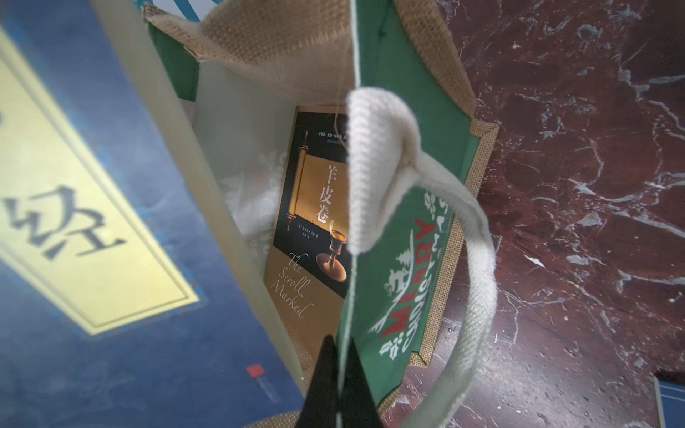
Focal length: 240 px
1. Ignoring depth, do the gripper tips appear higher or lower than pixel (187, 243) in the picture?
lower
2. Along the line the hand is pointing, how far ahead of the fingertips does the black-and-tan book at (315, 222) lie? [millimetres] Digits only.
137
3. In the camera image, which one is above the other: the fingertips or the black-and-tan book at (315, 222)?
the black-and-tan book at (315, 222)
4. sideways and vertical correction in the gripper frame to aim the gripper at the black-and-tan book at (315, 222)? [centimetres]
left 2.2, then down 2.3
